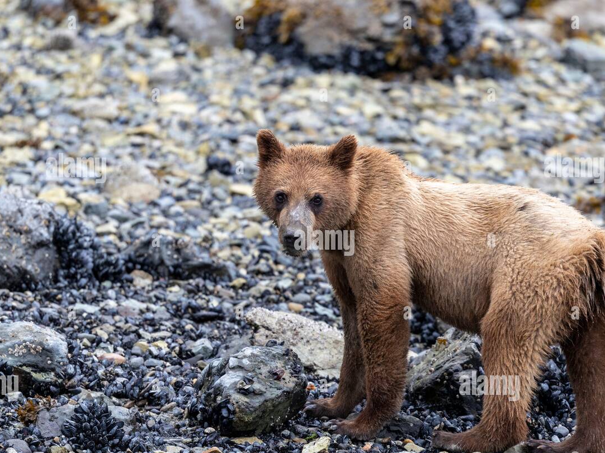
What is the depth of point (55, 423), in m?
6.684
